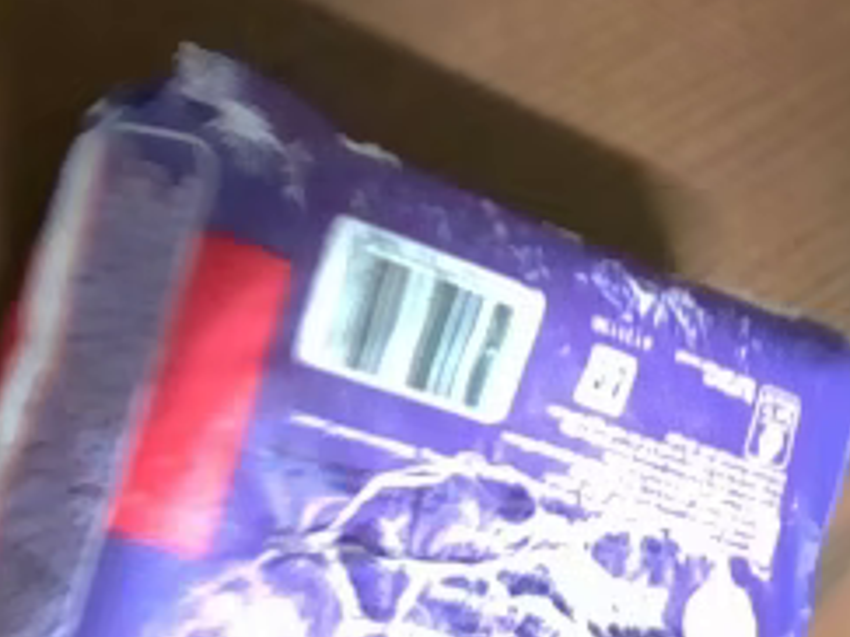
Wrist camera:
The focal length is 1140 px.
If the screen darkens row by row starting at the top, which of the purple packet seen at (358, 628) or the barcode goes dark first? the barcode
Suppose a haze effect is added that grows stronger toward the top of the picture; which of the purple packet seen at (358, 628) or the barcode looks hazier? the barcode
